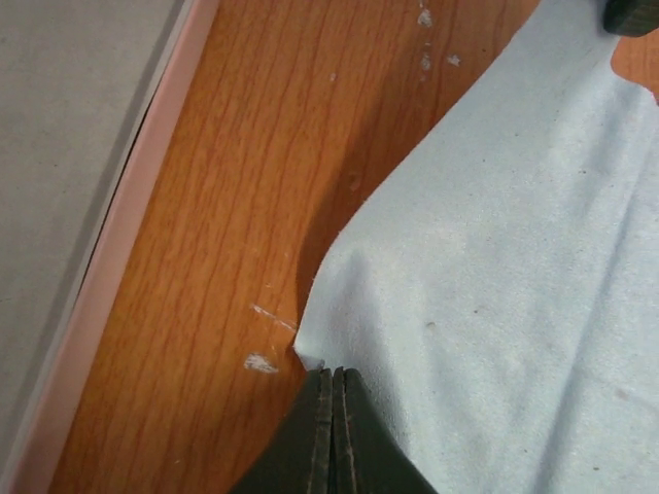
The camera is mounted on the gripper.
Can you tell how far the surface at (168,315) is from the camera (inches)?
4.0 inches
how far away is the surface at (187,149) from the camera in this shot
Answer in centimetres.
11.1 centimetres
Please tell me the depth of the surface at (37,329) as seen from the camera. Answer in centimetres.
9.5 centimetres
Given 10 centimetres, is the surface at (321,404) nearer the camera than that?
Yes
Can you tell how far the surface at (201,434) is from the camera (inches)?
3.7 inches
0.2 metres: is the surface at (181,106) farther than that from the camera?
No
